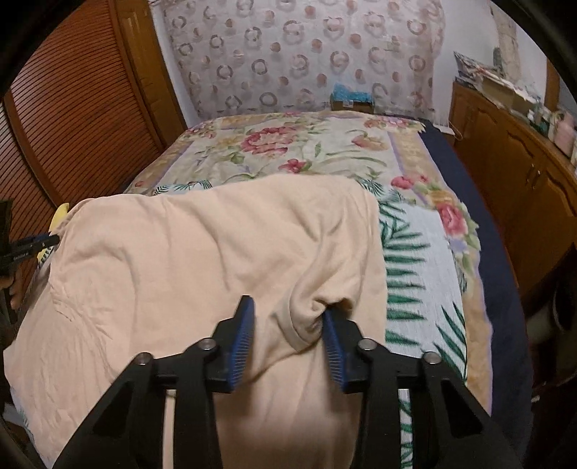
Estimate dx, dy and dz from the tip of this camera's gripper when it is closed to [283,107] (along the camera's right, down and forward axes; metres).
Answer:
(-0.033, -1.216, 1.533)

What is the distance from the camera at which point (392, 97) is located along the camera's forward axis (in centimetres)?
137.8

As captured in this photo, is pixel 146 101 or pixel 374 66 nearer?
pixel 146 101

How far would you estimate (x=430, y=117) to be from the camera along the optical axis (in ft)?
4.58

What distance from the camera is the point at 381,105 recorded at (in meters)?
1.46

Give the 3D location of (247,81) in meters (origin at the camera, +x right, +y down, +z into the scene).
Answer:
(-0.334, -1.383, 1.503)

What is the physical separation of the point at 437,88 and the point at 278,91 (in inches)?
53.94

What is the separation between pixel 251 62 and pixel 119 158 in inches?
52.81

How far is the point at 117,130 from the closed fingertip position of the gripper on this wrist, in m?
1.12

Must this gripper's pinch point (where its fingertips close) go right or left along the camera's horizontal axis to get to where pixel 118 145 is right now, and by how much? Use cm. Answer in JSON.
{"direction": "left", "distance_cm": 77.8}

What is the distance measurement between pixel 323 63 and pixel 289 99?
0.43 m

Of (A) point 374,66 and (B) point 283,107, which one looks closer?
(A) point 374,66

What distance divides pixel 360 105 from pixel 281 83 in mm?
674

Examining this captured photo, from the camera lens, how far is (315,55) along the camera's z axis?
49.62 inches

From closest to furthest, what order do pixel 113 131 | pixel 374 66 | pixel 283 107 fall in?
pixel 113 131, pixel 374 66, pixel 283 107

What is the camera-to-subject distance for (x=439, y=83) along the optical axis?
1.14 m

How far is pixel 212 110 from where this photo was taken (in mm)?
1751

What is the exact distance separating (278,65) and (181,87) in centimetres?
91.0

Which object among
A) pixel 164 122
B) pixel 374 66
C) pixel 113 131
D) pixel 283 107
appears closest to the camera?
pixel 113 131

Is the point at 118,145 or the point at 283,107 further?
the point at 283,107

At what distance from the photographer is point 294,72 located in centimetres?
140.3

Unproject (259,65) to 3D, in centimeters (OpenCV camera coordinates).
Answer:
(-22.8, -146.1, 138.5)

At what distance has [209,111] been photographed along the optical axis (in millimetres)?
1755

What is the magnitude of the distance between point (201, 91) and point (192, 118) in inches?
11.22

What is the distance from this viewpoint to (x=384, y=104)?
4.734 ft

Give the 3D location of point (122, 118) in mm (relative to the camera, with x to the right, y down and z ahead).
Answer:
(-777, -596, 714)
